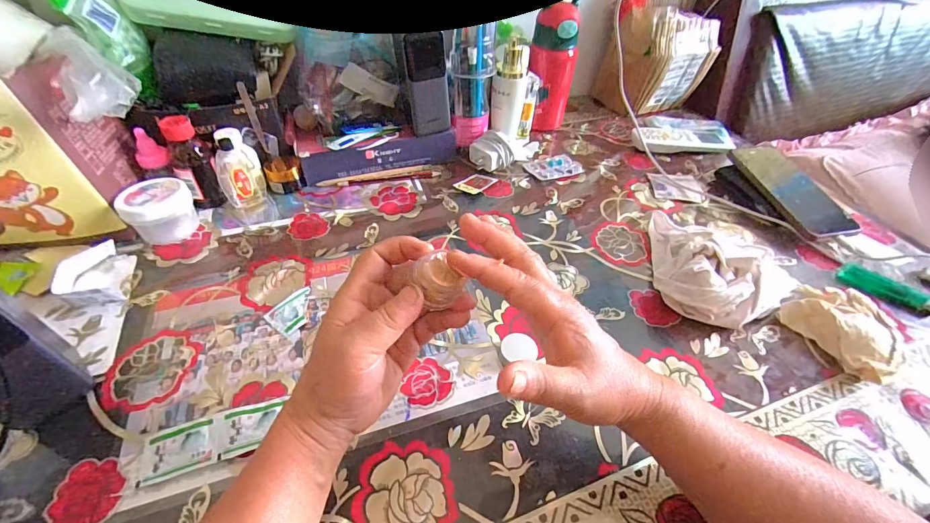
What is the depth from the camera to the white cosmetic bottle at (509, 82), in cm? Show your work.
Opposite edges: (518, 36), (501, 134)
True size across the view ≈ 14.8 cm
Size in pixels = √((518 - 501)² + (134 - 36)²) = 99 px
Focal length ≈ 390 px
Distance from the camera = focal length × true size / size in pixels = 390 × 14.8 / 99 = 58.3 cm
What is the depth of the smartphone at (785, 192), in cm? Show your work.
Opposite edges: (728, 152), (860, 230)
True size across the view ≈ 20.6 cm
Size in pixels = √((860 - 728)² + (230 - 152)²) = 153 px
Distance from the camera = focal length × true size / size in pixels = 390 × 20.6 / 153 = 52.5 cm
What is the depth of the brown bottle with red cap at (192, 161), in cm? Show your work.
Opposite edges: (175, 115), (207, 208)
True size across the view ≈ 11.6 cm
Size in pixels = √((207 - 175)² + (208 - 115)²) = 98 px
Distance from the camera = focal length × true size / size in pixels = 390 × 11.6 / 98 = 46.2 cm
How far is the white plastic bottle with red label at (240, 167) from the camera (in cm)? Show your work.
Opposite edges: (224, 127), (250, 207)
True size across the view ≈ 10.2 cm
Size in pixels = √((250 - 224)² + (207 - 127)²) = 84 px
Distance from the camera = focal length × true size / size in pixels = 390 × 10.2 / 84 = 47.4 cm
